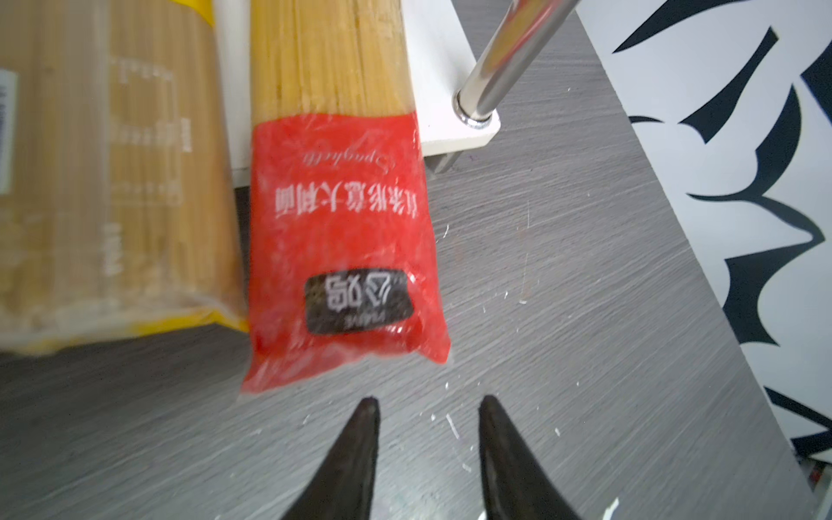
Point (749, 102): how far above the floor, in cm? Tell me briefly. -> Its height is 8.7 cm.
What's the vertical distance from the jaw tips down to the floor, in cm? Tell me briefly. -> The drop is 11.0 cm.
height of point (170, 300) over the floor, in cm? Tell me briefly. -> It's 9.0 cm up.
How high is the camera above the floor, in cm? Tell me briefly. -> The camera is at 20.8 cm.
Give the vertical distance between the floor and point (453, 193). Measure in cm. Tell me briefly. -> It's 0.0 cm up.
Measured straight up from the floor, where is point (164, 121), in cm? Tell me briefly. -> Its height is 8.9 cm.
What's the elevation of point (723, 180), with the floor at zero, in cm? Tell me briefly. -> It's 3.6 cm up.
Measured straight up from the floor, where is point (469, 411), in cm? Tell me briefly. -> It's 0.0 cm up.
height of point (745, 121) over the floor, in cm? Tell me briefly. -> It's 7.8 cm up.
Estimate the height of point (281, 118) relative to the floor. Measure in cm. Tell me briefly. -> It's 9.3 cm up.
